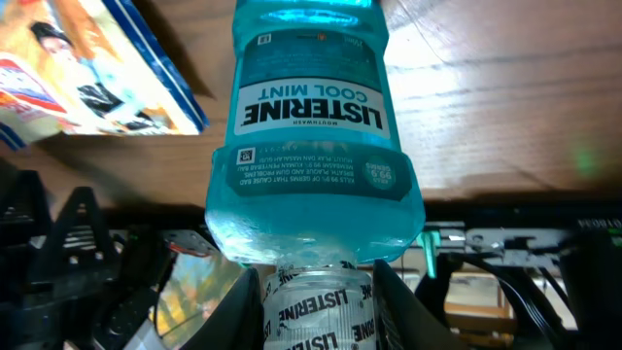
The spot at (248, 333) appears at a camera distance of 0.060 m.
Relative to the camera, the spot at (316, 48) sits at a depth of 0.114 m.
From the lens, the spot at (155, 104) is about 0.214 m away.
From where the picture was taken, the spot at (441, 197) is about 0.287 m away.
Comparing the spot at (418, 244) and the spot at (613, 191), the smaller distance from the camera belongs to the spot at (613, 191).
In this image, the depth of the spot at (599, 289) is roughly 0.218 m.
